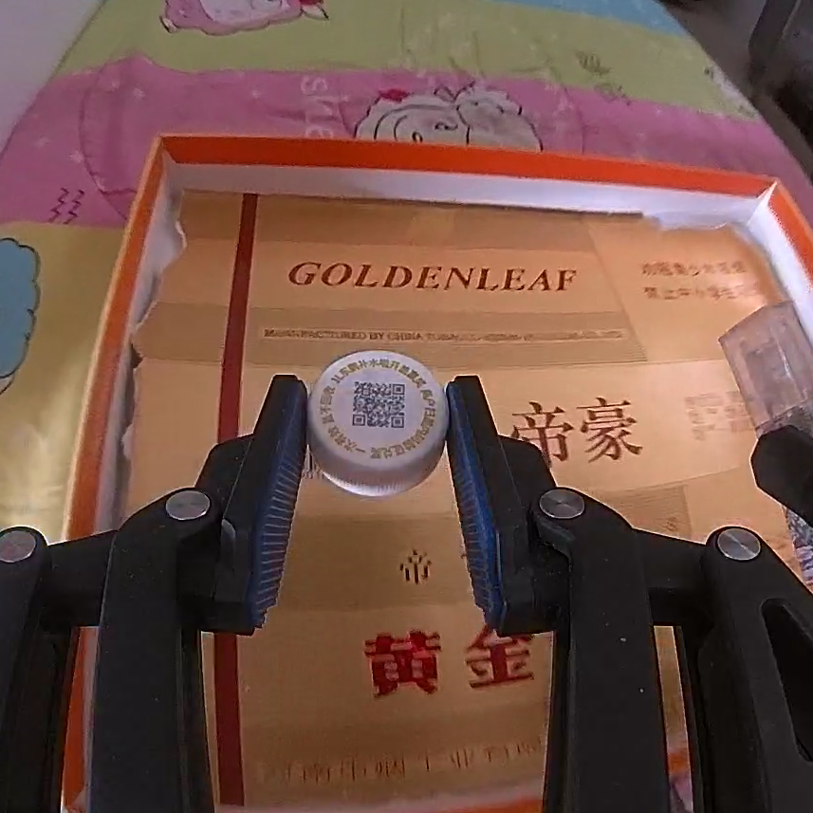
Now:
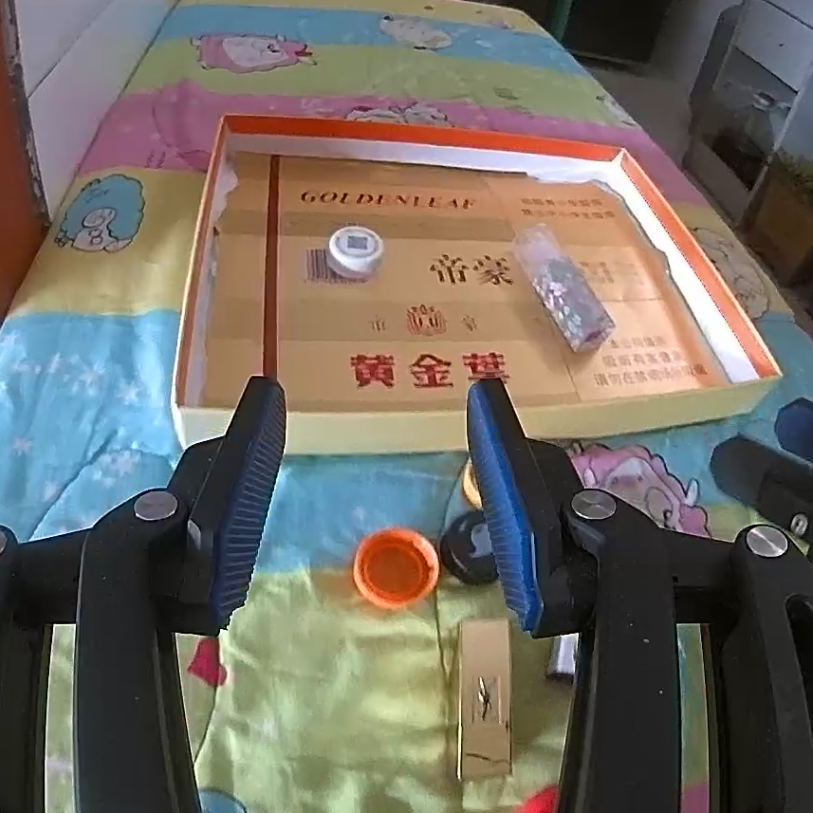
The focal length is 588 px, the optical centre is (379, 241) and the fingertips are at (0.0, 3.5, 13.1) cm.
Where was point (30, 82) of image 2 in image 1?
out of view
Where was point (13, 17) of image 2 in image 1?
out of view
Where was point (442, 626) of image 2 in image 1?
out of view
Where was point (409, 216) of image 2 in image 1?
[472, 316]
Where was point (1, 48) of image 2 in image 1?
out of view
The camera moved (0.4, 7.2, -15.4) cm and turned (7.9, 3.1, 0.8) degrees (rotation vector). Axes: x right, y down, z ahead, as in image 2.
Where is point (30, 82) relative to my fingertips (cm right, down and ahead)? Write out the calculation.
In image 1: out of view, so can't triangulate
Depth ≈ 27.4 cm
Right of the camera ≈ -19.2 cm
Down from the camera ≈ -8.8 cm
From the fingertips = (right, down, depth) - fingertips = (-19.2, -8.8, 27.4) - (0.0, 3.5, 13.1) = (-19.2, -12.3, 14.3) cm
Would the fingertips close on that exact spot? no
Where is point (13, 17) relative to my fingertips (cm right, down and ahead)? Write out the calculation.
In image 1: out of view, so can't triangulate
Depth ≈ 24.2 cm
Right of the camera ≈ -18.7 cm
Down from the camera ≈ -11.5 cm
From the fingertips = (right, down, depth) - fingertips = (-18.7, -11.5, 24.2) - (0.0, 3.5, 13.1) = (-18.7, -15.0, 11.1) cm
Would the fingertips close on that exact spot? no
